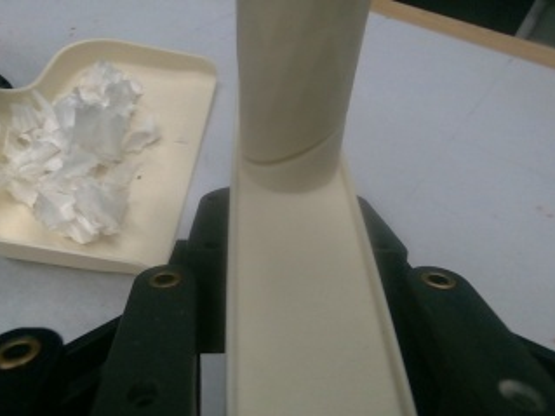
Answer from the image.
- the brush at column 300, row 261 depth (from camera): 0.08 m
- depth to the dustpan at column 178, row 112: 0.26 m
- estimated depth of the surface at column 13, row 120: 0.21 m
